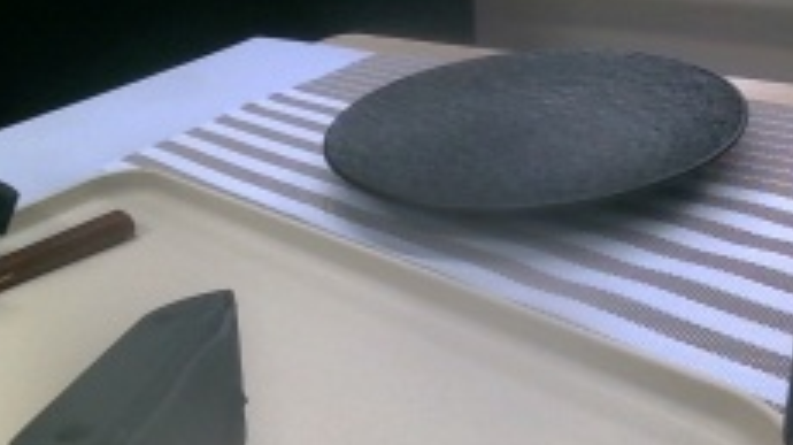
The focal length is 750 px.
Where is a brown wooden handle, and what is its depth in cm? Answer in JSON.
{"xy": [94, 236], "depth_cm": 34.8}
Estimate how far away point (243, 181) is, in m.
0.405
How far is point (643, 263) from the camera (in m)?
0.290
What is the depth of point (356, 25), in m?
1.209
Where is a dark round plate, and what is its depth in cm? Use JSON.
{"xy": [512, 132], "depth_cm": 39.8}
